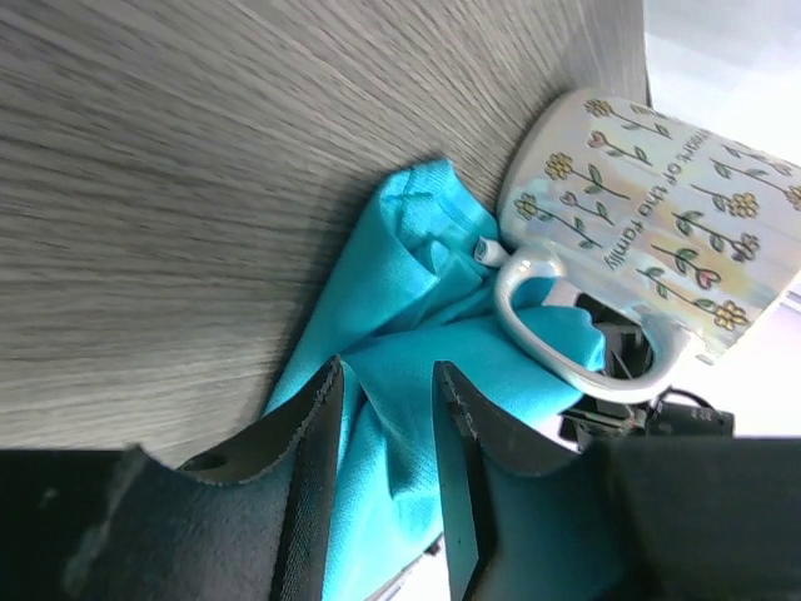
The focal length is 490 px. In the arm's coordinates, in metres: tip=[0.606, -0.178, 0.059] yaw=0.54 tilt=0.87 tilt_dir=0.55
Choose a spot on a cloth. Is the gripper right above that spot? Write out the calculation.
Cloth: pixel (404, 303)
Where the gripper would land: (339, 326)
Gap right in the picture ~ 0.020 m
Gap up in the picture ~ 0.002 m
Picture right, in the arm's axes = (cos(yaw), sin(yaw)) = (cos(0.54), sin(0.54)) = (0.858, 0.514)
Picture up, in the arm's axes = (-sin(yaw), cos(yaw)) = (-0.514, 0.858)
Move = gap right * picture right + gap up * picture up = 0.020 * (0.858, 0.514) + 0.002 * (-0.514, 0.858) = (0.016, 0.012) m
Goal = tip + move = (0.606, -0.178) + (0.016, 0.012) = (0.622, -0.166) m
Length of the move = sqrt(0.016**2 + 0.012**2) = 0.02000 m
Lined up (within 0.02 m)? 0.02000 >= 0.02, so no
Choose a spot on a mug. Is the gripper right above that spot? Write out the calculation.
Mug: pixel (668, 219)
Where the gripper would land: (339, 326)
Gap right in the picture ~ 0.122 m
Gap up in the picture ~ 0.000 m
Picture right, in the arm's axes = (cos(yaw), sin(yaw)) = (cos(0.54), sin(0.54)) = (0.858, 0.514)
Picture up, in the arm's axes = (-sin(yaw), cos(yaw)) = (-0.514, 0.858)
Move = gap right * picture right + gap up * picture up = 0.122 * (0.858, 0.514) + 0.000 * (-0.514, 0.858) = (0.105, 0.063) m
Goal = tip + move = (0.606, -0.178) + (0.105, 0.063) = (0.711, -0.115) m
Length of the move = sqrt(0.105**2 + 0.063**2) = 0.122 m
Lined up (within 0.02 m)? 0.122 >= 0.02, so no
